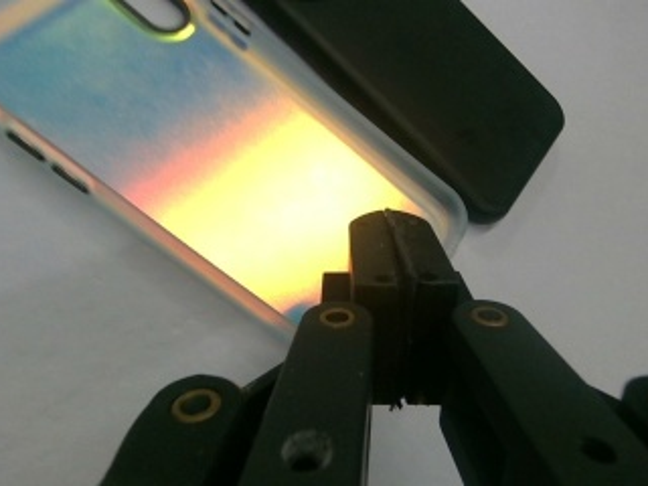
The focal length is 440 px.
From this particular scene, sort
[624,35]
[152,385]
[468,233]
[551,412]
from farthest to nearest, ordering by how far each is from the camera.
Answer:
1. [624,35]
2. [468,233]
3. [152,385]
4. [551,412]

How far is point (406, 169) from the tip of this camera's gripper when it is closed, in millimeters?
52

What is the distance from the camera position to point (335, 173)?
14.5 cm

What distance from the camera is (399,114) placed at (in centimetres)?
15.0

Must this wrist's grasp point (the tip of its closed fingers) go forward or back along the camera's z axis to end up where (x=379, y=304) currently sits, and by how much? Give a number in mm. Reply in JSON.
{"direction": "back", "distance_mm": 33}

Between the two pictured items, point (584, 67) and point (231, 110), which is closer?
point (231, 110)

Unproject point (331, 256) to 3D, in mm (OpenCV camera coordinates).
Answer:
(2, 4, 135)

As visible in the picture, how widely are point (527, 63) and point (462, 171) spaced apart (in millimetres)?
88

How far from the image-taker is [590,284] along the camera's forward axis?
0.17 m

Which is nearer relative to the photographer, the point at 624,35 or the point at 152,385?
the point at 152,385

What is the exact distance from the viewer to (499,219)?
157 millimetres

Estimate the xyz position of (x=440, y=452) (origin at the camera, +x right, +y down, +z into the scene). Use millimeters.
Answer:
(35, 62, 129)

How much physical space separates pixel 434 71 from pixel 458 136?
2.7 cm

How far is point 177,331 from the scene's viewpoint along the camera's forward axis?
0.12 meters

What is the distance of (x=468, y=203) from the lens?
152 millimetres

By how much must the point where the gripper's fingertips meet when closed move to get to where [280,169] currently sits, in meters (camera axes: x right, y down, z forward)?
(-0.028, -0.025, 0.027)

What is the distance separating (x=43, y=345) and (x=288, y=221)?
69 mm

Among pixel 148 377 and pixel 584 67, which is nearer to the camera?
pixel 148 377

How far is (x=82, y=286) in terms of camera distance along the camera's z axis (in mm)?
111

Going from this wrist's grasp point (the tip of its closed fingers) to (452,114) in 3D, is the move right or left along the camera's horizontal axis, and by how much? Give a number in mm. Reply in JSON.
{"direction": "right", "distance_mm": 33}

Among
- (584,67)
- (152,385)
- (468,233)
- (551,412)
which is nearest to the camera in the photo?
(551,412)

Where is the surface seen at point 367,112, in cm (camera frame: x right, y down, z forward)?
(1.5, -4.5, 15.1)

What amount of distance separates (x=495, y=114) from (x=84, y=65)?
140 millimetres

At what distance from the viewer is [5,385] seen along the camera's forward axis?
10.0 centimetres

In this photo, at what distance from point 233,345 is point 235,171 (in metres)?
0.05

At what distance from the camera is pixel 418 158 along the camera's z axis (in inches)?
5.97
